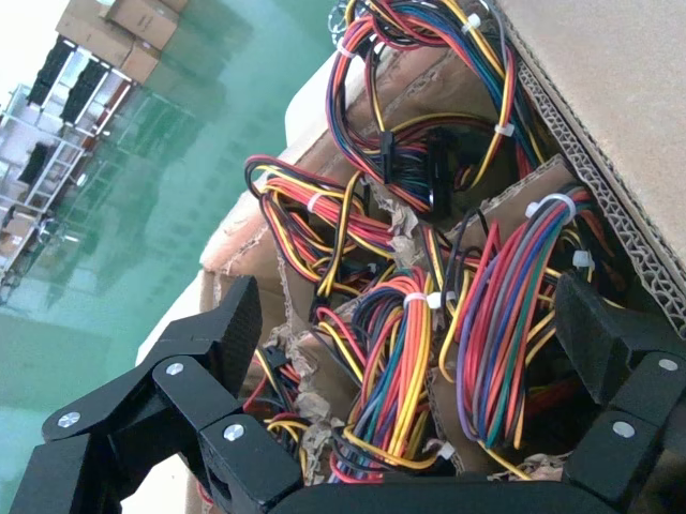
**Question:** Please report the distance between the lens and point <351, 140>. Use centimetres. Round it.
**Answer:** approx. 25 centimetres

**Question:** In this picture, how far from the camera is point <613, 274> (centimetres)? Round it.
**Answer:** approx. 16 centimetres

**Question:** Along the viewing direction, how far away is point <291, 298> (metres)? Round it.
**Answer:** approx. 0.26 metres

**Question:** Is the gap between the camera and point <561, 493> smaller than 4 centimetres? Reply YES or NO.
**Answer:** NO

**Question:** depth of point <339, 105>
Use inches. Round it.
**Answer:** approx. 10 inches

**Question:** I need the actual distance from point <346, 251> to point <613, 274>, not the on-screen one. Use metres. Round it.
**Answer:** approx. 0.13 metres

